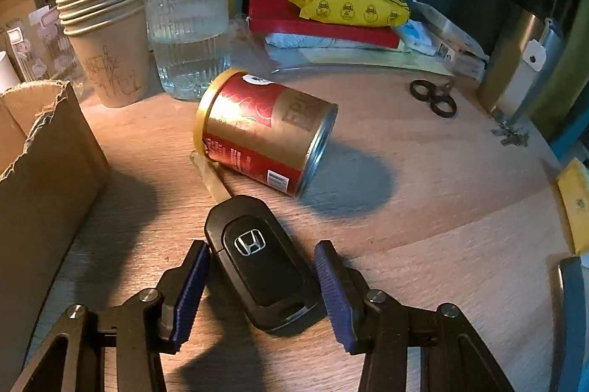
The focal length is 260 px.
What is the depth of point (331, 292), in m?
0.088
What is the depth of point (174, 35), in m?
0.155
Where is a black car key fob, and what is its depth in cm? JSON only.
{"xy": [275, 287], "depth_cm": 10.3}
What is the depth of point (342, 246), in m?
0.131
